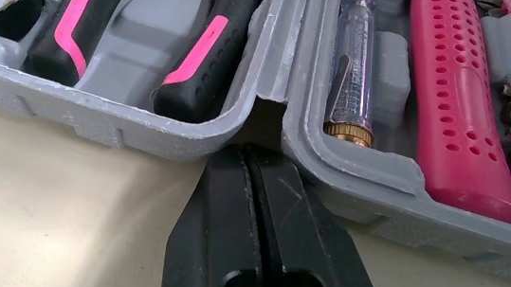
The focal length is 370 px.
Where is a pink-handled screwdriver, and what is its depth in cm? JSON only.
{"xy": [459, 155], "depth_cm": 8.9}
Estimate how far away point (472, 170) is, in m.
0.086
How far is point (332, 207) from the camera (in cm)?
8.6
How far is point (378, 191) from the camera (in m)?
0.078
